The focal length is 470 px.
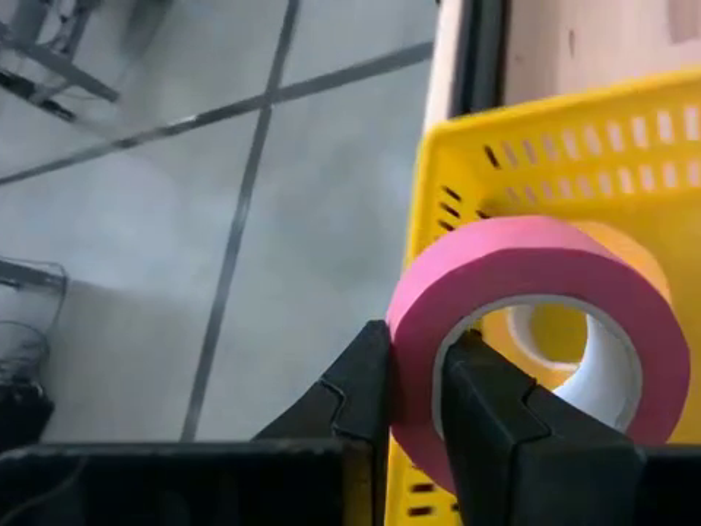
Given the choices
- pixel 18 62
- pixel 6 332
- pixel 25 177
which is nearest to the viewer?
pixel 6 332

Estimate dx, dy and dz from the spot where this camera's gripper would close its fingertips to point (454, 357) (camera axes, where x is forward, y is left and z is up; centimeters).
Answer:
(-2.4, -0.2, 0.3)

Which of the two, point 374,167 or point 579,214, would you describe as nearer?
point 579,214

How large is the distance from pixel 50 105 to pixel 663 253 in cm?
390.6

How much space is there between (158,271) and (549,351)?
6.983ft

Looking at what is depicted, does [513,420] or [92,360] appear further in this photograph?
[92,360]

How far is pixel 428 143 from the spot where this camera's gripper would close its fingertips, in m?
0.088

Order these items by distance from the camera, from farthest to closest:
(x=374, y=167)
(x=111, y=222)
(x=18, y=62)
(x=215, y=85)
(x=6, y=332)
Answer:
(x=18, y=62)
(x=6, y=332)
(x=111, y=222)
(x=215, y=85)
(x=374, y=167)

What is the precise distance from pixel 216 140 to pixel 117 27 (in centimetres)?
199.2

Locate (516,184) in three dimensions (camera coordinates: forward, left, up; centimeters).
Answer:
(17.9, -6.4, 3.0)

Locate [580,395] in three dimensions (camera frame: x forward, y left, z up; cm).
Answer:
(10.6, -5.3, -3.1)

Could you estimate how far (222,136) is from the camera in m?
2.124

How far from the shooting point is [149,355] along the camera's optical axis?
76.42 inches

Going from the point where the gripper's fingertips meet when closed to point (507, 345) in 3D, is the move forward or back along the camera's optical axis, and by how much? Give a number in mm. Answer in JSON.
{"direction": "forward", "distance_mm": 50}

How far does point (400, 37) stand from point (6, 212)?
3.435 metres

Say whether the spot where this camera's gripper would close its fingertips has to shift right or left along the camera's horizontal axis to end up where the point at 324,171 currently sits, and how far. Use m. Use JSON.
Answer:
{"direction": "left", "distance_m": 0.102}

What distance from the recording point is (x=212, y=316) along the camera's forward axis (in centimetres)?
176.8

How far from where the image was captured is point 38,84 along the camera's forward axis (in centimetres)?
306.2

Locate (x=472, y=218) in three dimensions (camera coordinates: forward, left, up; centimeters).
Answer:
(18.4, -4.8, 1.8)

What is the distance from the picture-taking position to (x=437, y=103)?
24.1 centimetres

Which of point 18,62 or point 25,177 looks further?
point 25,177

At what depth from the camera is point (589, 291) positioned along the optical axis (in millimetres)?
82

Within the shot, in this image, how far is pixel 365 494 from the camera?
1.51 inches

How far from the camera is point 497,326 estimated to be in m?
0.163

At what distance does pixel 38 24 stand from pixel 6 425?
2106mm

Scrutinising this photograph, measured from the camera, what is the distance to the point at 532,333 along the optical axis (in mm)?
168

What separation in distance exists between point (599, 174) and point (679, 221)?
0.108ft
